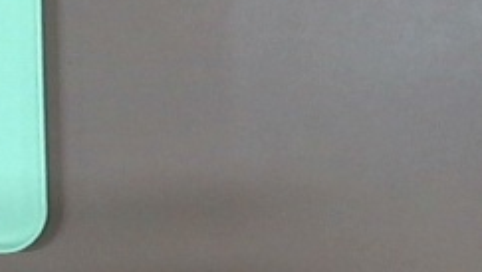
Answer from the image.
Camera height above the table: 0.633 m
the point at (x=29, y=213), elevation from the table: 0.000 m
